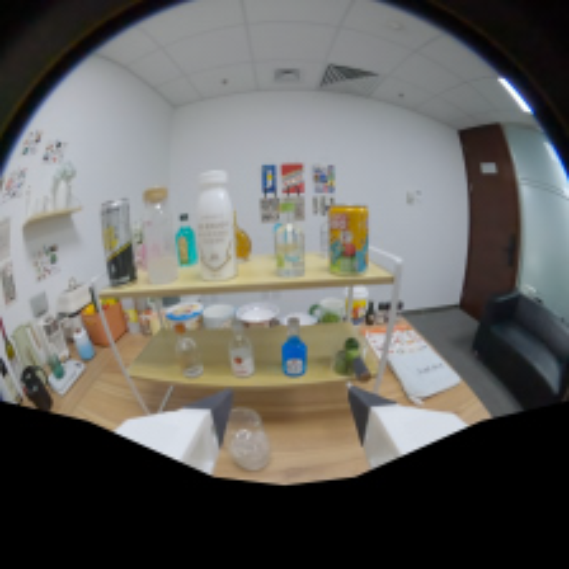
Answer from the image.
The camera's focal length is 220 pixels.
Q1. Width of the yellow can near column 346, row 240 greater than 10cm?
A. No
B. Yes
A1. A.

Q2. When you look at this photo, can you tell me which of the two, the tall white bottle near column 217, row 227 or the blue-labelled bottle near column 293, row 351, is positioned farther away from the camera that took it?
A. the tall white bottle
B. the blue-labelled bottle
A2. B.

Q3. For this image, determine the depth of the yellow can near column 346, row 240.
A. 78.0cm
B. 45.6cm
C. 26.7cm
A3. C.

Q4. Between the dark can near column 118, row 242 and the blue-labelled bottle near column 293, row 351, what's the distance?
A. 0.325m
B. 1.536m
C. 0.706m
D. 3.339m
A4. A.

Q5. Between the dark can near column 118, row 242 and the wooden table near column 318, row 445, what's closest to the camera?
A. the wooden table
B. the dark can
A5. B.

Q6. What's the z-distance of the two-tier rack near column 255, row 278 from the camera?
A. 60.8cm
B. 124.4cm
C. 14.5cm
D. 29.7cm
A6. D.

